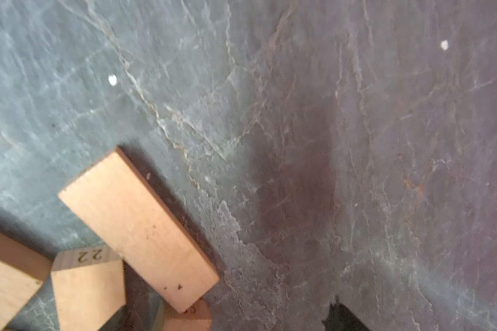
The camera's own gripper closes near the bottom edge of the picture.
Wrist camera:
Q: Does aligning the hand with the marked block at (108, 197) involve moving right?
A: No.
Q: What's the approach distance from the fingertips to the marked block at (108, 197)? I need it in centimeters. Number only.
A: 1.8
